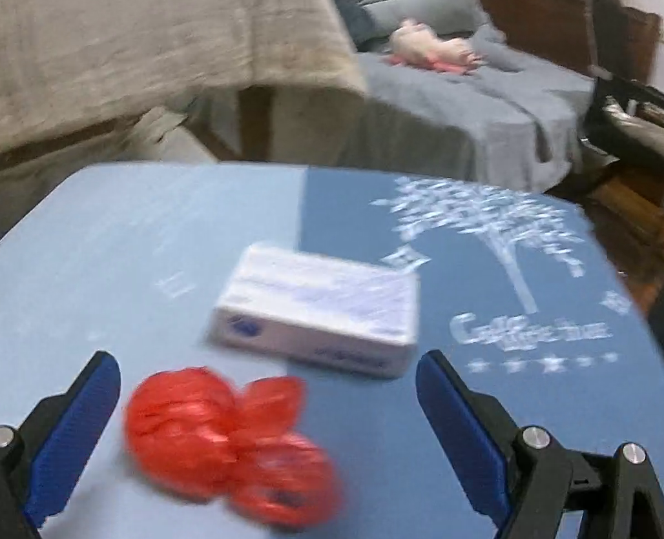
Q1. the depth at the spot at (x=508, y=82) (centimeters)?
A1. 115.3

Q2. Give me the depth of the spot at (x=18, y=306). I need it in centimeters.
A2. 21.6

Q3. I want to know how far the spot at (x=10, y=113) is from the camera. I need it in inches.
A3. 14.2

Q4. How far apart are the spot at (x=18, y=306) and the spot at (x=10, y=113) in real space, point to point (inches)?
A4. 13.2

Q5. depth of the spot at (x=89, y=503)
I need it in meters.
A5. 0.133

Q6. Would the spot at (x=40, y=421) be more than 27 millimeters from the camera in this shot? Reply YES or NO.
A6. YES

